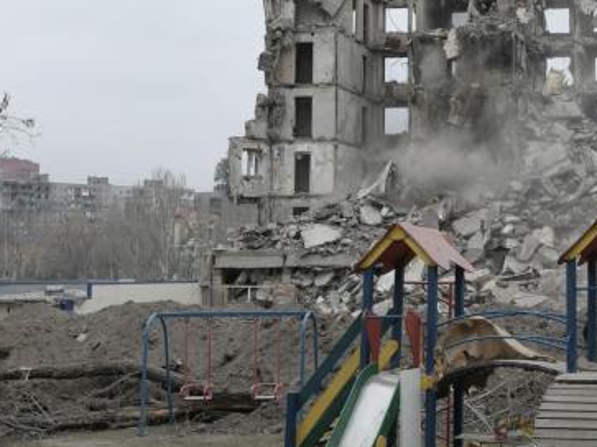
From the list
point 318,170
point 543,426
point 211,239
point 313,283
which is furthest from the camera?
point 211,239

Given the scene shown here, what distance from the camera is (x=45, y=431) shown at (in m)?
21.3

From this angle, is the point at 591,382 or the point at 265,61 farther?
the point at 265,61

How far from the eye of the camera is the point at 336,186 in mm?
53771

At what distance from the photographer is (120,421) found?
2180cm

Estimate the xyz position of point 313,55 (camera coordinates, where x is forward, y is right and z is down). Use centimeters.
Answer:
(5508, 75, -778)

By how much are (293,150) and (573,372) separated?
4139cm

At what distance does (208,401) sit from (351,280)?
20.3m

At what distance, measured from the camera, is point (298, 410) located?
571 inches

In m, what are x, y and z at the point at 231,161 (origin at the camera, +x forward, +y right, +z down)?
(55.41, -3.03, -2.83)

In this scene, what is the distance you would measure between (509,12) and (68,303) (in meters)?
25.5

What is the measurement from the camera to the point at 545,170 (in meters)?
48.7

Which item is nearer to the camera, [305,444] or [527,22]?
[305,444]

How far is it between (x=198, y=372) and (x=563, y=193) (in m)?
23.9

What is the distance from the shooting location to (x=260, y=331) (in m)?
29.0

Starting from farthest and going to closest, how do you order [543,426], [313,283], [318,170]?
[318,170]
[313,283]
[543,426]

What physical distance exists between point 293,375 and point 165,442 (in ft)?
22.8

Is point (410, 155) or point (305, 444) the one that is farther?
point (410, 155)

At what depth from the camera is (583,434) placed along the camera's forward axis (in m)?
12.2

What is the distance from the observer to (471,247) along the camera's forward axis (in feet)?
139

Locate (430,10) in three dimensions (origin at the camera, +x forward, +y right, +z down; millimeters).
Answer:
(59322, 6648, -10736)

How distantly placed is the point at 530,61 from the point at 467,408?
38.3 m

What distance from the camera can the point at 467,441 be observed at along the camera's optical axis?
587 inches
